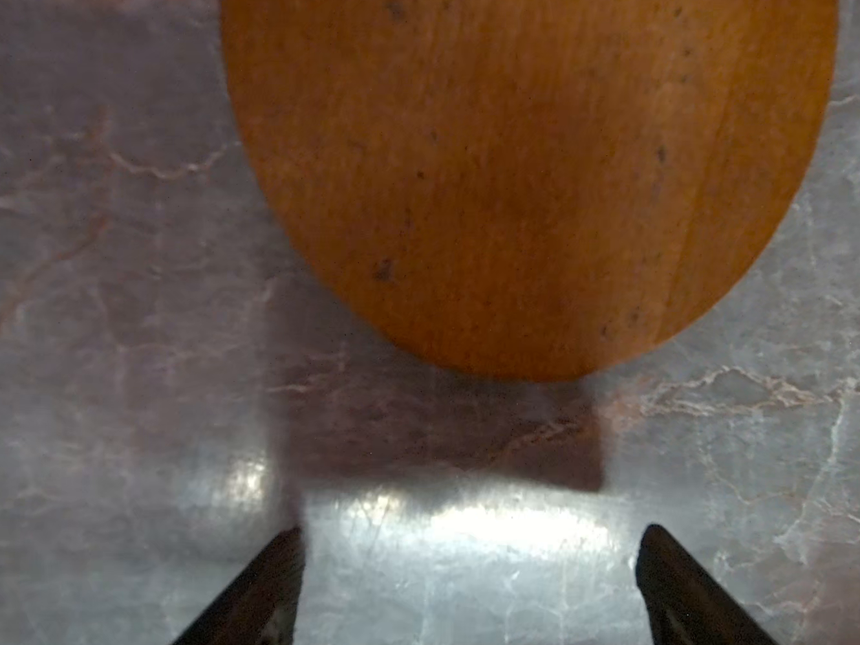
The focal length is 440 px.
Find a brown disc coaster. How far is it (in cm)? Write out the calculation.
Position in the image: (526, 140)
Opposite edges: (245, 149), (814, 149)
Apparent size = 814 - 245 = 569 px
Actual size: about 10.6 cm
Depth = focal length * actual size / apparent size = 440 * 10.6 / 569 = 8.2 cm
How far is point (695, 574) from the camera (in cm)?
7.7
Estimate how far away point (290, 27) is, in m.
0.070
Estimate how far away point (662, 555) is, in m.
0.084
